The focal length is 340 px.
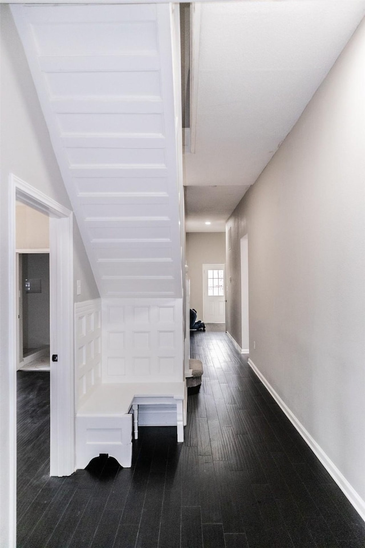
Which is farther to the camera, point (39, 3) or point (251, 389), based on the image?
point (251, 389)

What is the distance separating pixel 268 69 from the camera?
7.71 ft

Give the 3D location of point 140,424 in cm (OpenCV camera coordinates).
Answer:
(-41, 146, 330)

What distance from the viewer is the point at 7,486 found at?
1.53m

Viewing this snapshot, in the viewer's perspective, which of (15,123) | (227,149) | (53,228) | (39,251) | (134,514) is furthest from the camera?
(39,251)

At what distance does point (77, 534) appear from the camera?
6.15ft

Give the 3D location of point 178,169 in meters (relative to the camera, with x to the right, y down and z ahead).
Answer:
(-0.03, -0.69, 2.26)

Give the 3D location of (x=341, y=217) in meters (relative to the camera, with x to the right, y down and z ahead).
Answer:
(1.05, -0.37, 2.25)

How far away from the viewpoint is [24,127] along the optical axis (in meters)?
1.76

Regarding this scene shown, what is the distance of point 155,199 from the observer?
240 cm

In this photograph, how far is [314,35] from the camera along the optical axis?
204cm

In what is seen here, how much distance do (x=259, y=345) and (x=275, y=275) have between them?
1.35 m

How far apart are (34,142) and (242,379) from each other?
3.93 m

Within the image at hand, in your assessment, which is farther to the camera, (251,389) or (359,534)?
(251,389)

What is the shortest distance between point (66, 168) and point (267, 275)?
2.89 metres

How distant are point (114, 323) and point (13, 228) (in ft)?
6.21

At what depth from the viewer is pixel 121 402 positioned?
2.79m

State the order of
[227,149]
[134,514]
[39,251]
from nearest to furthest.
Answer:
1. [134,514]
2. [227,149]
3. [39,251]

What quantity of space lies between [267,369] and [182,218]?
7.80 feet

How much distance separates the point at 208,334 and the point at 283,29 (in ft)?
24.4

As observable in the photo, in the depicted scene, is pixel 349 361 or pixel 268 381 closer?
pixel 349 361

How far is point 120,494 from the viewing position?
7.34 feet

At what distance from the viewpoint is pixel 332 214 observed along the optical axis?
239cm
